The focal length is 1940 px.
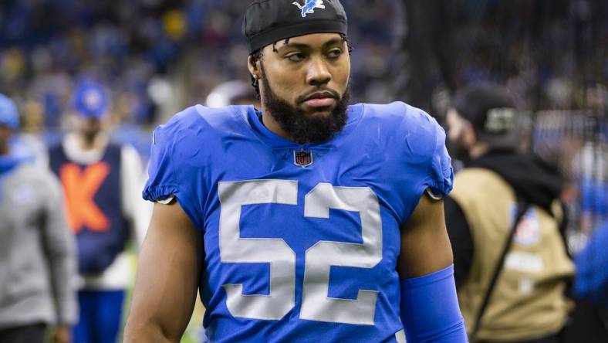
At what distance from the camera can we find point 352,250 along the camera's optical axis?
4145 mm

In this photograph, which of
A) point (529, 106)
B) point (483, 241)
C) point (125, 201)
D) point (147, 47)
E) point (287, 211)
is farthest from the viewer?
point (147, 47)

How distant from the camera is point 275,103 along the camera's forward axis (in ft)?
14.1

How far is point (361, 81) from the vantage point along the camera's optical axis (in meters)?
34.2

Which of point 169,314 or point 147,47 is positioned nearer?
point 169,314

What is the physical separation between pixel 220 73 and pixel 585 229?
1128 inches

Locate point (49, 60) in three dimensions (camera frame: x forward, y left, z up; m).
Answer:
(40.03, 5.24, 2.28)

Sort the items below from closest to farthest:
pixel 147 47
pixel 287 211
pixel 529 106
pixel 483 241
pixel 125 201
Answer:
pixel 287 211, pixel 483 241, pixel 529 106, pixel 125 201, pixel 147 47

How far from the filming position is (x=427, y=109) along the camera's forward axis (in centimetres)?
789

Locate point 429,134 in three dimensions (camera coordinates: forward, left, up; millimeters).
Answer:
(4352, -281, 82)

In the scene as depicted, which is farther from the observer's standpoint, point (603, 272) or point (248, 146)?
point (603, 272)

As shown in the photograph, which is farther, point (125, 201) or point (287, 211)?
point (125, 201)

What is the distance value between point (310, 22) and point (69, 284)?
537cm

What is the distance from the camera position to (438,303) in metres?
4.45

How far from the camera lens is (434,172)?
14.1 feet

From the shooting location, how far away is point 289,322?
4.11 meters

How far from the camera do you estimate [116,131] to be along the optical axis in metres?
30.6

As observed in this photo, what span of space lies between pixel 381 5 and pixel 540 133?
29457mm

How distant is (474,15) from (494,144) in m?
1.25

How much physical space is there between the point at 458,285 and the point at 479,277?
12cm

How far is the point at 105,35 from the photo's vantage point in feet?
135

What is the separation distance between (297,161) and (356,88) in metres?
28.1

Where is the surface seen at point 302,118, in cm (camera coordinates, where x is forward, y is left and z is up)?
(425, 0, 12)
